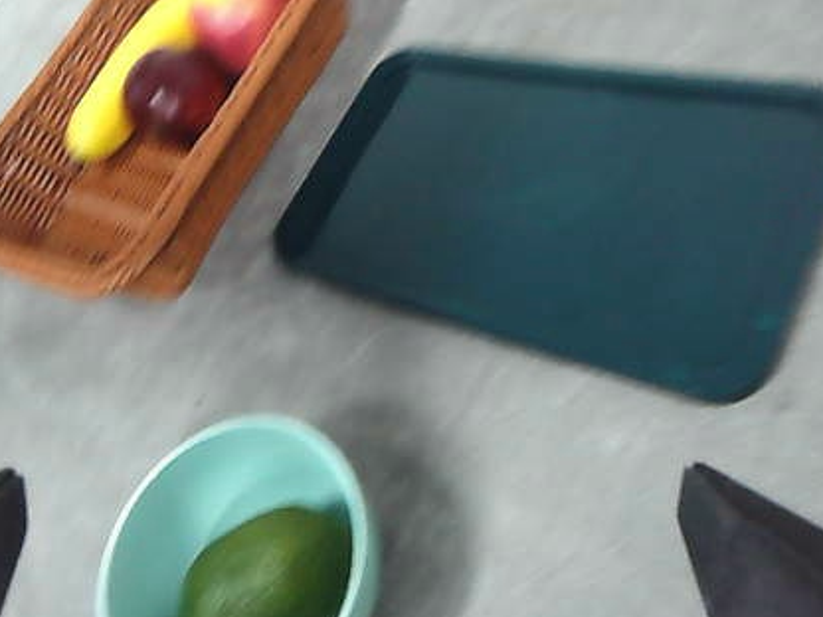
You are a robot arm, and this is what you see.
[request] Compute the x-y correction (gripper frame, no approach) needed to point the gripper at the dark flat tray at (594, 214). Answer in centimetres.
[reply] The gripper should go 11.5 cm to the right and 5.2 cm down.
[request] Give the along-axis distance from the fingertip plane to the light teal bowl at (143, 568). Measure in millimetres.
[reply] 210 mm from the fingertips.
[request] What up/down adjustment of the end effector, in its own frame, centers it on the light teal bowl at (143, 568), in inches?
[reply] Shift 7.2 in down.
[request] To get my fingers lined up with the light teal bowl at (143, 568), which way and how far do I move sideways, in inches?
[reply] Close to 3.6 in to the left.
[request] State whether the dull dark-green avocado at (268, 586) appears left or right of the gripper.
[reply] Left!
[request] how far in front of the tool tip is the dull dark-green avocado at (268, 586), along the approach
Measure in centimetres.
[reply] 17.7 cm or so.
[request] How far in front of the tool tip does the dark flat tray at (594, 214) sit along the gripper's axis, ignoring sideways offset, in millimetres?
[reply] 301 mm ahead.
